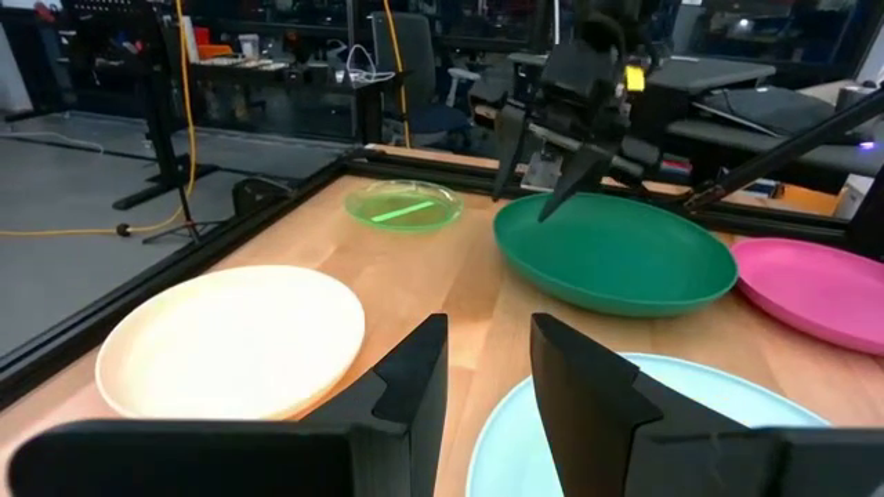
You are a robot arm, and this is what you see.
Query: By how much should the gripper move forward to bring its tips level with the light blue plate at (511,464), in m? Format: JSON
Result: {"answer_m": 0.108}
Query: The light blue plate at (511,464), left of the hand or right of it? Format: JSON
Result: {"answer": "right"}
